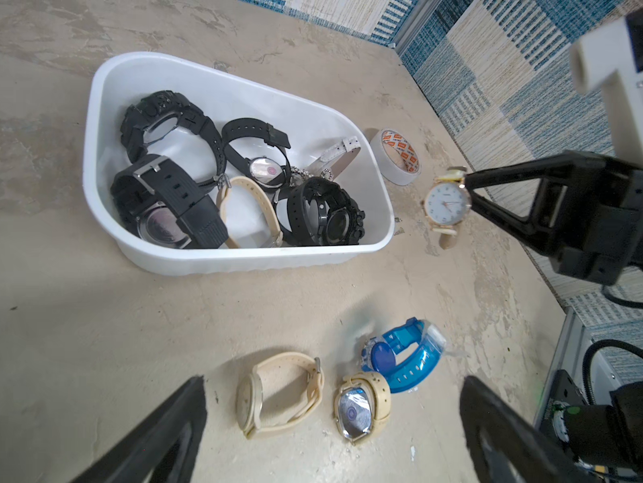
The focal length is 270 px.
Gripper yanks the small beige watch at (x=448, y=198) sideways, camera view: which way does it go, right or left? left
If you had to point to where the small beige watch at (x=448, y=198) isn't, would you point left or right of centre? left
Scanning this photo from top to bottom, which do you reach first, the small beige watch at (x=448, y=198) or the cream watch at (x=362, y=401)? the small beige watch
